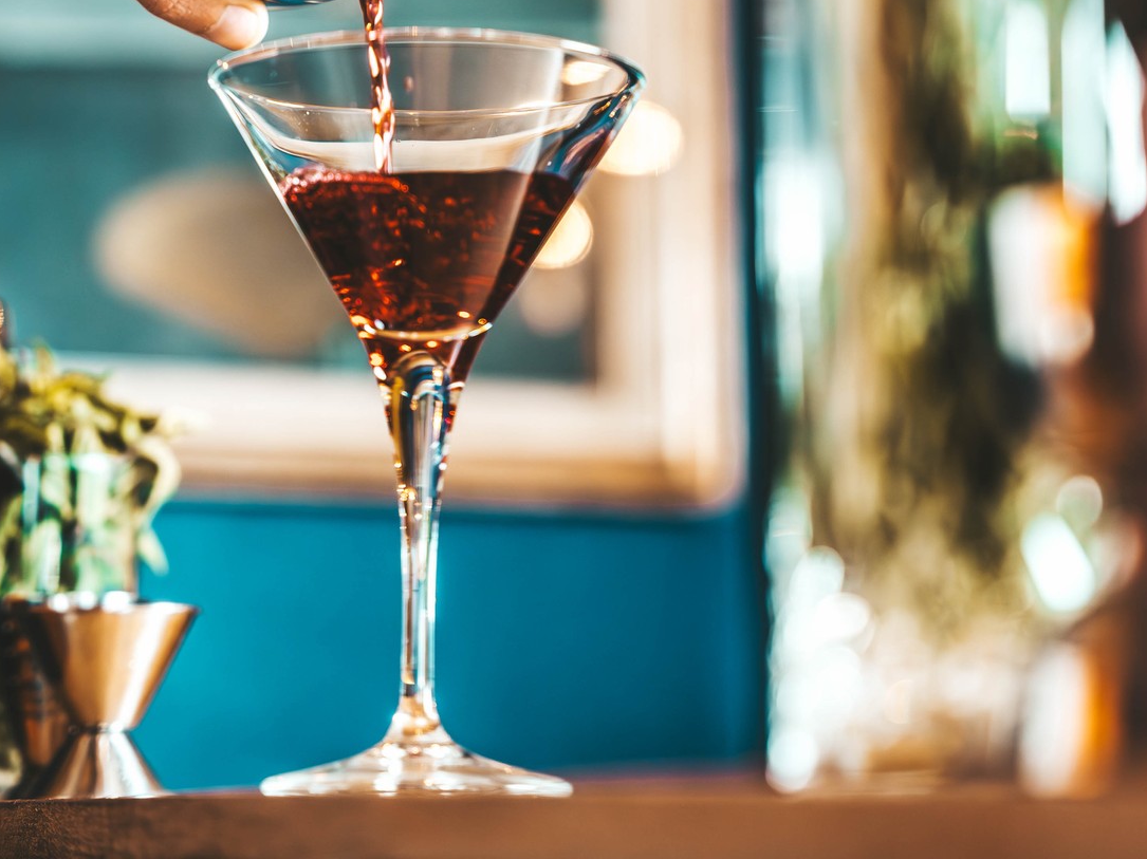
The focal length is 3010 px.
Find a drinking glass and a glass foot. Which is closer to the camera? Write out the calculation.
Drinking glass: pixel (425, 272), depth ≈ 84.8 cm
Glass foot: pixel (417, 772), depth ≈ 76.0 cm
Depths: 76.0 < 84.8
Answer: glass foot
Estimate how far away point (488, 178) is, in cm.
84.1
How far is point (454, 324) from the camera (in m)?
0.856
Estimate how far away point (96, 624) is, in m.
0.856
